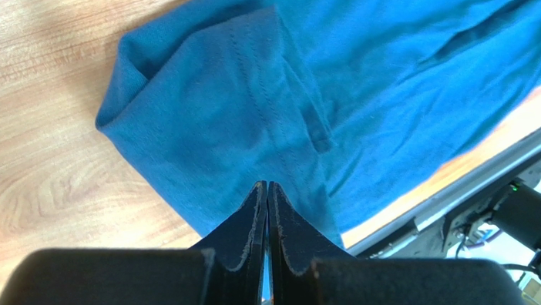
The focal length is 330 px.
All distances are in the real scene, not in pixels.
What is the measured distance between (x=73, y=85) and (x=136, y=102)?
0.024 m

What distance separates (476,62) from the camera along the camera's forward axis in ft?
0.752

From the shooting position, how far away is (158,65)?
0.429 ft

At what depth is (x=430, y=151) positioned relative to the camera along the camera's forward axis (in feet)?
0.838

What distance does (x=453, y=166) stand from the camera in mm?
328

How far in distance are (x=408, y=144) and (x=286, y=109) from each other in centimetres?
12.4

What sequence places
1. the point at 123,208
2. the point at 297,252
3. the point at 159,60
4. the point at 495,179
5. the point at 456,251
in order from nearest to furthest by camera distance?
the point at 297,252 < the point at 159,60 < the point at 123,208 < the point at 495,179 < the point at 456,251

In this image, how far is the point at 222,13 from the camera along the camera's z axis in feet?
0.434

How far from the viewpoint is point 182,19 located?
0.415 feet

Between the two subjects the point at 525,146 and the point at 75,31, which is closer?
the point at 75,31

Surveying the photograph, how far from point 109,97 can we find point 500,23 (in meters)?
0.238

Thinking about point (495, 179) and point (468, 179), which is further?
point (495, 179)

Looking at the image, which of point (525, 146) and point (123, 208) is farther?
point (525, 146)

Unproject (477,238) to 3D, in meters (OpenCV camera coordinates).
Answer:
(0.280, 0.116, 0.449)

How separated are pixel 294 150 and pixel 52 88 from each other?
109mm

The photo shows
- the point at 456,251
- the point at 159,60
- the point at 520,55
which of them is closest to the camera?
the point at 159,60

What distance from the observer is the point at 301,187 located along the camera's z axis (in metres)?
0.189

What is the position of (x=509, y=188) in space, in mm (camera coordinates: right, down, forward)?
(288, 43, 399)

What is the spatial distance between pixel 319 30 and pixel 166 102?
79mm

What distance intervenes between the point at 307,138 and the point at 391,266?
140mm

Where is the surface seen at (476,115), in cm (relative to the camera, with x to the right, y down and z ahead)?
(16.0, -2.8, 25.6)

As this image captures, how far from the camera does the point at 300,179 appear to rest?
0.185m

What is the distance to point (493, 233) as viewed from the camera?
1.548ft
